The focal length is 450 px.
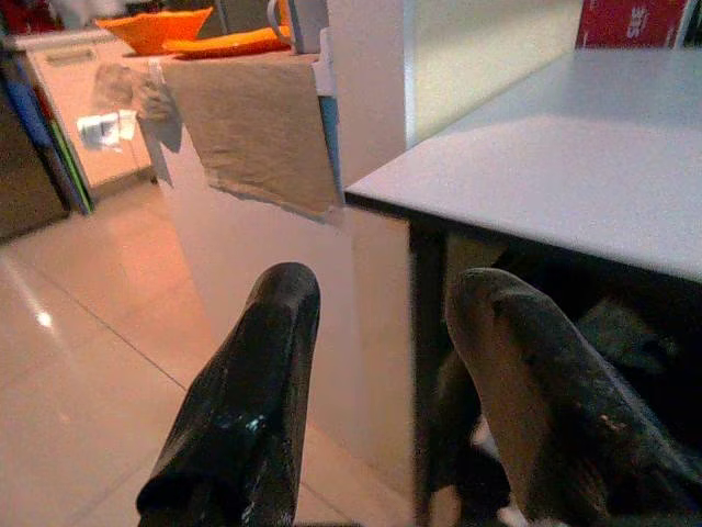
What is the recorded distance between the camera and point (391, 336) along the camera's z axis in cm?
61.0

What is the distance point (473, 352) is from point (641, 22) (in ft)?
2.895

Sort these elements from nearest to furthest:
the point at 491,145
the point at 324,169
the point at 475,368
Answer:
1. the point at 475,368
2. the point at 491,145
3. the point at 324,169

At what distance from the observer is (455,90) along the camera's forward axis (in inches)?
19.14

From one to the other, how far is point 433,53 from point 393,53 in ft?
0.176

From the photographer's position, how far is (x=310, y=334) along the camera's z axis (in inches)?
3.51

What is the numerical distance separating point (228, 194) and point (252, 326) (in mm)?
703

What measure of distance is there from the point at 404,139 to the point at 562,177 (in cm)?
15.7

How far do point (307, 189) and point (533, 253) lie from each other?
35.5 centimetres

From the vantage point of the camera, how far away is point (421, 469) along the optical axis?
601 millimetres

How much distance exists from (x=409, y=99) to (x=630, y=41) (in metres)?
0.574

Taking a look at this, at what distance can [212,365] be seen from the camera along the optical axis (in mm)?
67

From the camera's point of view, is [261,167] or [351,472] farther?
[351,472]

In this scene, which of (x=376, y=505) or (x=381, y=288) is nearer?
(x=381, y=288)

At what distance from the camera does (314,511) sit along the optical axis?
816 millimetres

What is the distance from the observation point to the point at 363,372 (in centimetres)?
71.5

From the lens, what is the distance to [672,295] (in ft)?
0.805

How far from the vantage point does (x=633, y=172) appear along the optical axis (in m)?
0.337

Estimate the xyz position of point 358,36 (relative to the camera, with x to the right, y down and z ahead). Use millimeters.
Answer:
(9, -207, 419)

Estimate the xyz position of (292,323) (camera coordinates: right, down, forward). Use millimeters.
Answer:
(-9, 11, 73)

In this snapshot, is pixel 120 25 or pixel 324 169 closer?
pixel 324 169

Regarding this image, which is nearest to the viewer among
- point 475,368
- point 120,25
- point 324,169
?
point 475,368

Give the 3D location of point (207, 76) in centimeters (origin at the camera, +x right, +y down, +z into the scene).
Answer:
(-19.3, -24.6, 60.9)
